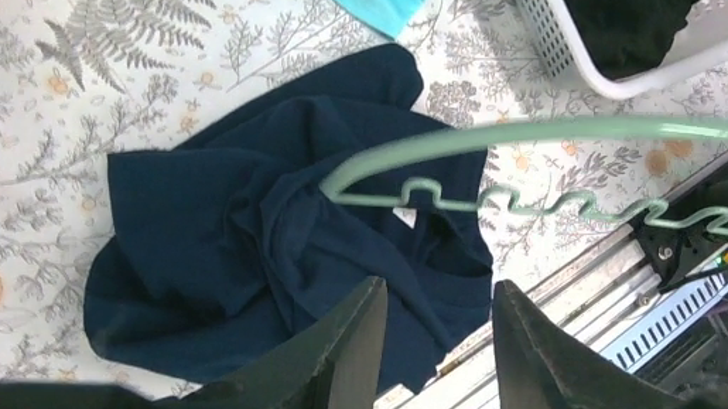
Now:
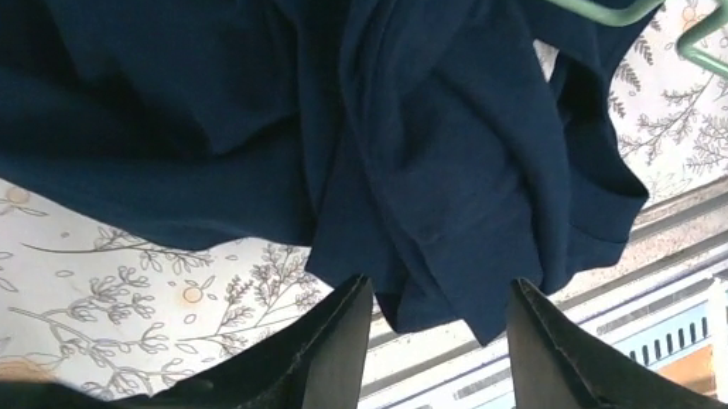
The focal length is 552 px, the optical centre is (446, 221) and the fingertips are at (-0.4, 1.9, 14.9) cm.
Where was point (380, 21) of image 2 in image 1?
[277, 230]
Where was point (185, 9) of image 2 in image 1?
[203, 242]
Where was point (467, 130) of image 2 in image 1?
[335, 266]
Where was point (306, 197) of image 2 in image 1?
[284, 327]
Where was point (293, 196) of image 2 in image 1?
[277, 327]
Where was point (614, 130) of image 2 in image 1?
[476, 241]
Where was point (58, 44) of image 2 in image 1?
[141, 279]
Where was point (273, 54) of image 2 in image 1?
[250, 253]
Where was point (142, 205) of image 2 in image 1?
[195, 358]
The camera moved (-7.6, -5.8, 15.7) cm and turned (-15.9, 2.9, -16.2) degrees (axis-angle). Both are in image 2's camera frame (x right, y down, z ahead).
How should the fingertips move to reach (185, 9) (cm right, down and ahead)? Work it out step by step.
In image 1: (203, 242)
Lens distortion: small
Without the rotation = (203, 242) rotated by (15.9, -2.9, 16.2) degrees = (183, 8)
Disparity in x = 183 - 185 = -2 px, too small to triangulate
Estimated depth: about 19.4 cm
Right of the camera: about -9.3 cm
Down from the camera: about -7.6 cm
From the fingertips = (right, down, depth) - fingertips = (-9.3, -7.6, 19.4) - (-0.4, 1.9, 14.9) = (-8.9, -9.5, 4.5) cm
Between the fingers? no
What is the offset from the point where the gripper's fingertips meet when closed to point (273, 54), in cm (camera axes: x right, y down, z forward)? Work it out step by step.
In image 1: (250, 253)
Lens distortion: small
Without the rotation = (250, 253) rotated by (15.9, -2.9, 16.2) degrees = (231, 35)
Disparity in x = 231 - 273 = -42 px
Pixels from centre = 231 - 446 = -215 px
Depth = (focal length * move right - pixels from centre * move ahead) / disparity = (552 * (-7.6) - (-215) * 15.7) / (-42) = (-4195.2 - (-3375.5)) / (-42) = -819.7 / (-42) = 19.5 cm
Right of the camera = (x - centre x) * depth / focal length = (273 - 446) * 19.5 / 552 = -6.1 cm
Down from the camera = (y - centre y) * depth / focal length = (54 - 221) * 19.5 / 552 = -5.9 cm
From the fingertips = (right, down, depth) - fingertips = (-6.1, -5.9, 19.5) - (-0.4, 1.9, 14.9) = (-5.7, -7.8, 4.6) cm
Between the fingers? no
